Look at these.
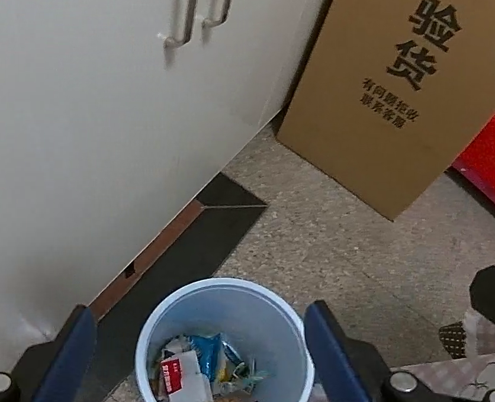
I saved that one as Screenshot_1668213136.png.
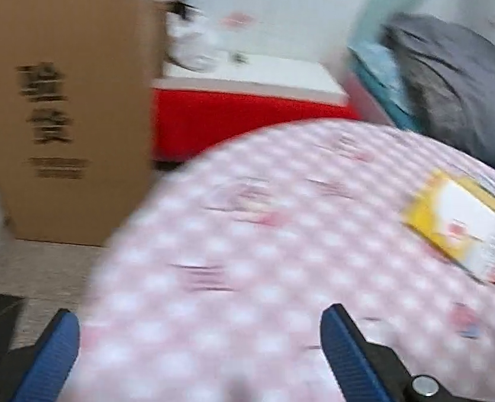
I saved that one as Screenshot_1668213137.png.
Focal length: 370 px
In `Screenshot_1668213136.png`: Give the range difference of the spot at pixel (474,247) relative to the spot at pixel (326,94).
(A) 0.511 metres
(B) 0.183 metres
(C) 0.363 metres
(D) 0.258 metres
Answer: (B)
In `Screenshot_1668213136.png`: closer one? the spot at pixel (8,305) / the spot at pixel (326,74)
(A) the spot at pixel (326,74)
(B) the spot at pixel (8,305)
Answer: (B)
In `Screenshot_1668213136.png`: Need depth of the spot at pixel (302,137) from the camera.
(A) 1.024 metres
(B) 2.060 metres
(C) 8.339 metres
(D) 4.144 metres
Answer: (A)
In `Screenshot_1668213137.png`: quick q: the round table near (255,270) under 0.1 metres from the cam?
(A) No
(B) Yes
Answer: (A)
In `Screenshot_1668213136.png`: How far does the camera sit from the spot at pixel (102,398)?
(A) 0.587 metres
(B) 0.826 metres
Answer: (A)
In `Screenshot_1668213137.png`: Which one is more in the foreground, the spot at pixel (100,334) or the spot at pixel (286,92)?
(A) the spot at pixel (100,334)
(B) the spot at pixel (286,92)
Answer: (A)
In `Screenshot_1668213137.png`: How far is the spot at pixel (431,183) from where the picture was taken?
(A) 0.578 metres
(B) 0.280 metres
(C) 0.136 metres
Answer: (B)
